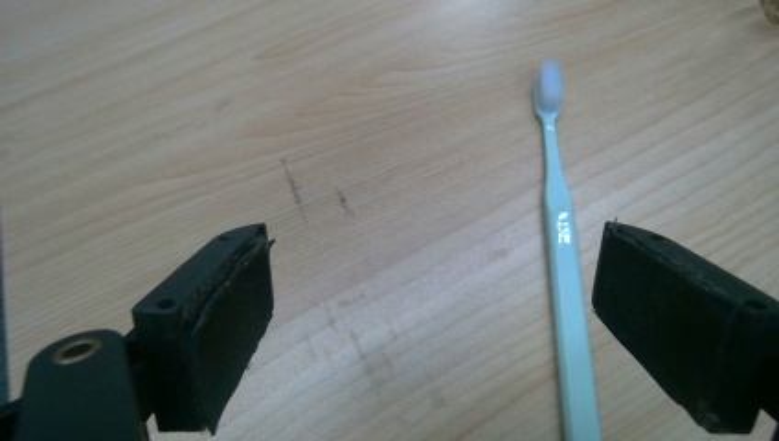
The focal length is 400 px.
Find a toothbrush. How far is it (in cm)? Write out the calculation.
Location: (563, 267)
Edges: (548, 253), (577, 250)
Apparent span = √((577 - 548)² + (253 - 250)²) = 29 px
Actual span ≈ 1.2 cm
Distance = focal length · actual span / apparent span = 400 · 1.2 / 29 = 16.6 cm
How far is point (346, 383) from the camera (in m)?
0.165
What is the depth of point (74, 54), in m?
0.264
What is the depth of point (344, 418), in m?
0.159
